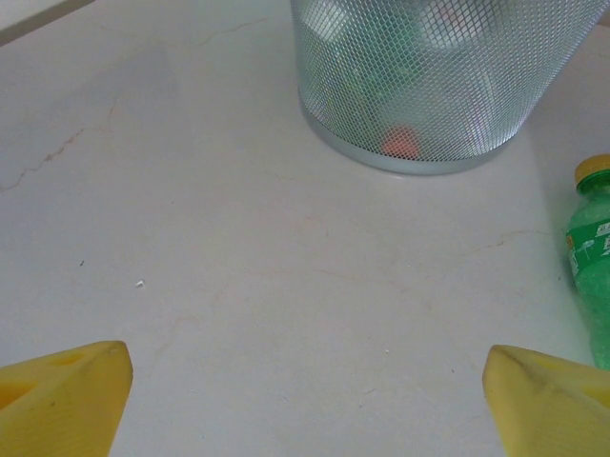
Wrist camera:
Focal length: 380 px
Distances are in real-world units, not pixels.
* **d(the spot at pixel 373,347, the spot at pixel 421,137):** 15.6 cm
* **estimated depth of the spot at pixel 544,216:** 28.8 cm
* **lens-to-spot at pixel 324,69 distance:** 27.2 cm
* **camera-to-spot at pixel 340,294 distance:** 25.6 cm
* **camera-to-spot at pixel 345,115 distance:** 28.8 cm
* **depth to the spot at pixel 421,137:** 27.8 cm
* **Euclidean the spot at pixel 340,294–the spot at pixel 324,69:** 16.2 cm
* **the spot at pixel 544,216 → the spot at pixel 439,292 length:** 11.3 cm
